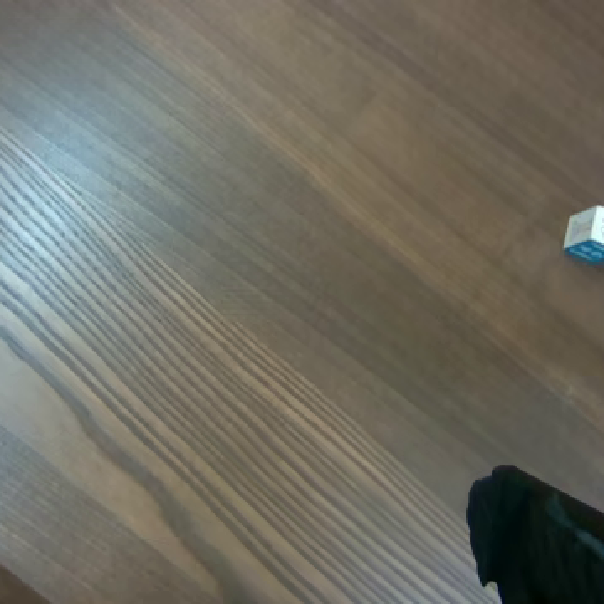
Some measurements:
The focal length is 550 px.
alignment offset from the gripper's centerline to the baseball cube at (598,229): 28.7 centimetres right; 5.9 centimetres down
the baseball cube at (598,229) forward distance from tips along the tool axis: 32.9 centimetres
